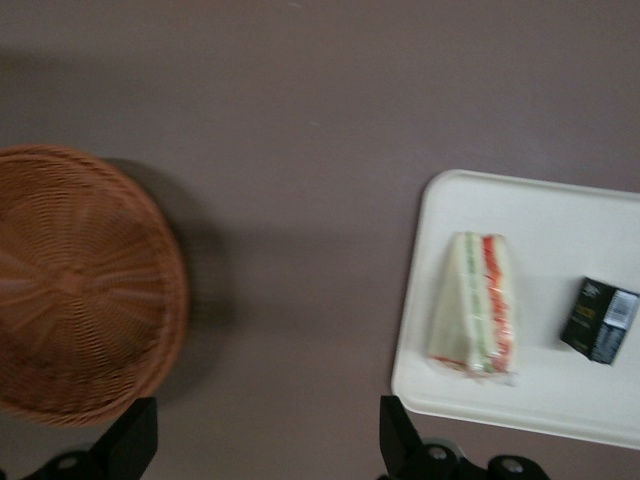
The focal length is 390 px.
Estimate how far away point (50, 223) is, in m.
0.422
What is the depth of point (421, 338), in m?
0.422
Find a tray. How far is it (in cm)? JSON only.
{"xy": [560, 399], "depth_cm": 42.1}
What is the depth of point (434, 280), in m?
0.414
